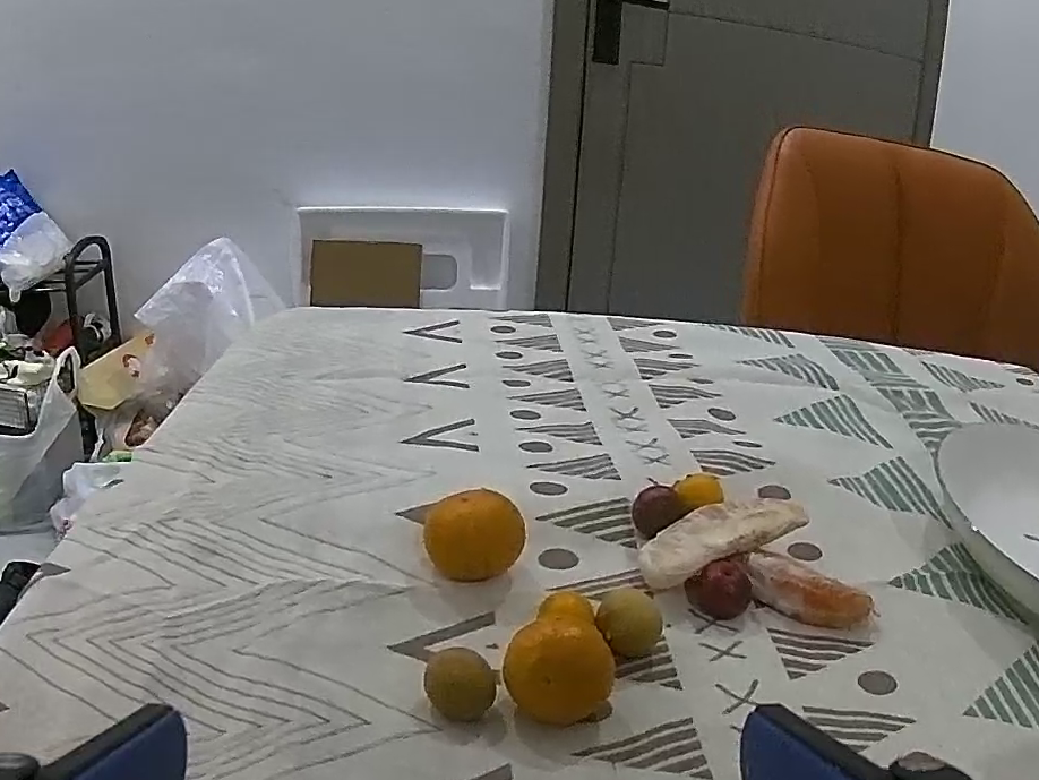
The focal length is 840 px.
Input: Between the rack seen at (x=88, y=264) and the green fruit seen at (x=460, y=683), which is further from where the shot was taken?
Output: It's the rack.
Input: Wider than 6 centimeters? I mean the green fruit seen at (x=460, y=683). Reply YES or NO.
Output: NO
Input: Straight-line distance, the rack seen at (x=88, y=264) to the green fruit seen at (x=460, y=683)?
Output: Around 188.1 centimeters.
